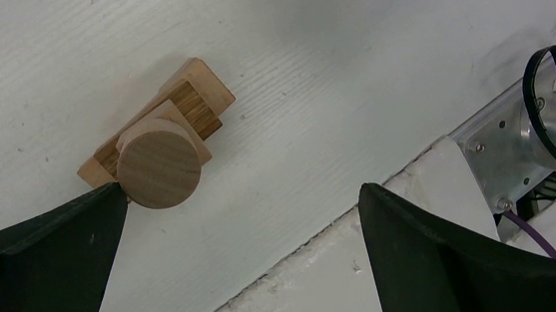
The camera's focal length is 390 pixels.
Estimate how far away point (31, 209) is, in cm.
24.1
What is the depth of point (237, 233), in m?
0.281
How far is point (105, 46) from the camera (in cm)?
23.3
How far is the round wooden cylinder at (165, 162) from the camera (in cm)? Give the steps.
True size ≈ 2.8 cm
Endpoints: (118, 162), (200, 162)
Size in the image = 200 − 118 = 82 px
Depth = focal length × true size ÷ size in the image = 390 × 2.8 ÷ 82 = 13.3 cm
